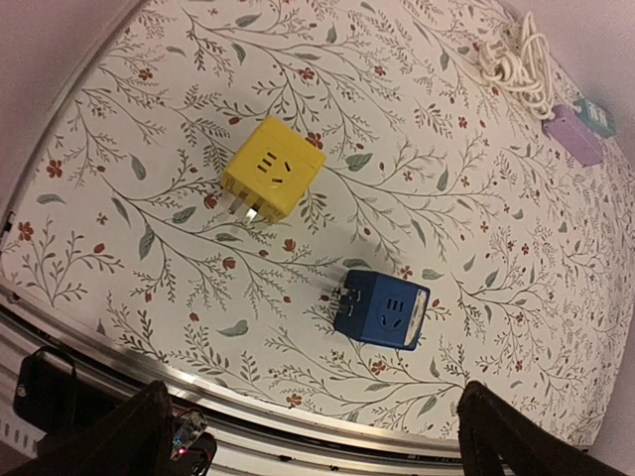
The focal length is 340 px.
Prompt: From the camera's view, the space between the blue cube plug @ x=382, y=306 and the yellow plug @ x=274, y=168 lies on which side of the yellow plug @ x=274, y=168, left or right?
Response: right

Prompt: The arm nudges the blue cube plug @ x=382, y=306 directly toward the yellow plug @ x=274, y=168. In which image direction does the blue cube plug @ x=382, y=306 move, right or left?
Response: left

